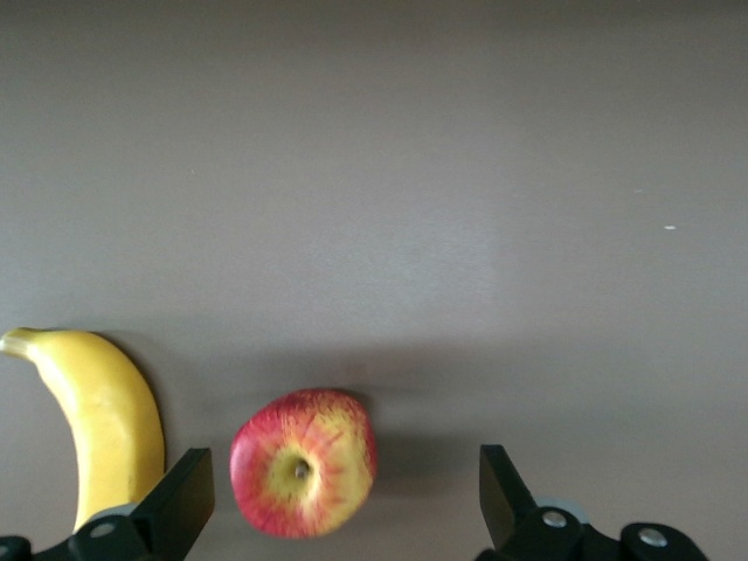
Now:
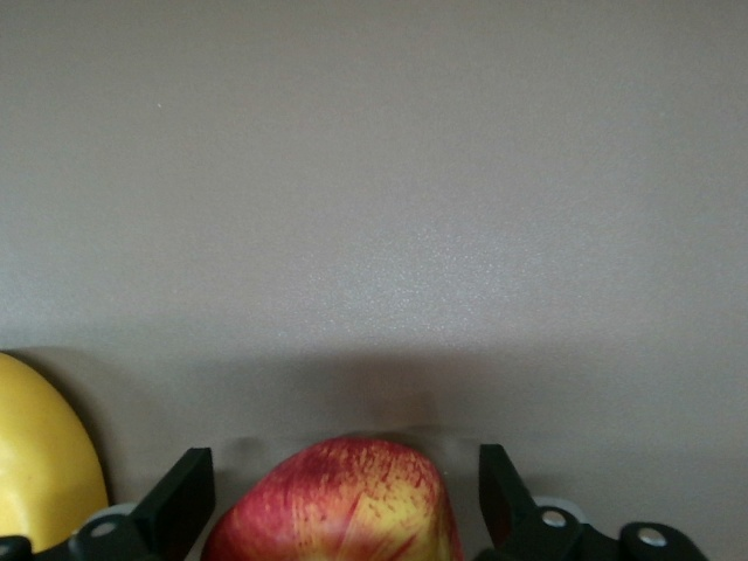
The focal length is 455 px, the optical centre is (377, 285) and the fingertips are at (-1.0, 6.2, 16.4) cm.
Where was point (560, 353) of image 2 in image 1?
[444, 342]
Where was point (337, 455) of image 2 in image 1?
[305, 396]
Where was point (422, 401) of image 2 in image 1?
[359, 369]
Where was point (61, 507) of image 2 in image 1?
[142, 426]
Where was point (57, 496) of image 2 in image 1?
[139, 419]
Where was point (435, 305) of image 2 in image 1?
[369, 310]
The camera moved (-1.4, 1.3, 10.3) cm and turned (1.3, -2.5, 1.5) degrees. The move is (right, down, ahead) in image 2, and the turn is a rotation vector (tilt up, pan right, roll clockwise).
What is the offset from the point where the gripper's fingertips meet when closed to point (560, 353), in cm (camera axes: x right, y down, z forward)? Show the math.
Match in image 1: (444, 342)
Lens distortion: small
Without the rotation = (444, 342) rotated by (-1.3, 2.5, -1.5) degrees = (466, 351)
Parallax in x = 466 − 560 = -94 px
Pixels from centre = 466 − 377 = 89 px
Depth = (focal length × move right − pixels from centre × move ahead) ÷ parallax = (455 × (-1.4) − 89 × 10.3) ÷ (-94) = (-637 − 916.7) ÷ (-94) = -1553.7 ÷ (-94) = 16.5 cm
Right of the camera = (x − centre x) × depth ÷ focal length = (560 − 377) × 16.5 ÷ 455 = 6.6 cm
Down from the camera = (y − centre y) × depth ÷ focal length = (353 − 285) × 16.5 ÷ 455 = 2.5 cm
Offset = (right, down, depth) − fingertips = (6.6, 2.5, 16.5) − (-1.0, 6.2, 16.4) = (7.6, -3.7, 0.1) cm
Would closing now pinch that exact spot? no
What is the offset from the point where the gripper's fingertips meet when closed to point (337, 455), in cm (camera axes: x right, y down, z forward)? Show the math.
Match in image 1: (305, 396)
Lens distortion: too large to triangulate
Estimated depth ≈ 13.3 cm
Right of the camera = (x − centre x) × depth ÷ focal length = (337 − 377) × 13.3 ÷ 455 = -1.2 cm
Down from the camera = (y − centre y) × depth ÷ focal length = (455 − 285) × 13.3 ÷ 455 = 5.0 cm
Offset = (right, down, depth) − fingertips = (-1.2, 5.0, 13.3) − (-1.0, 6.2, 16.4) = (-0.2, -1.2, -3.1) cm
Would closing now pinch that exact spot? maybe
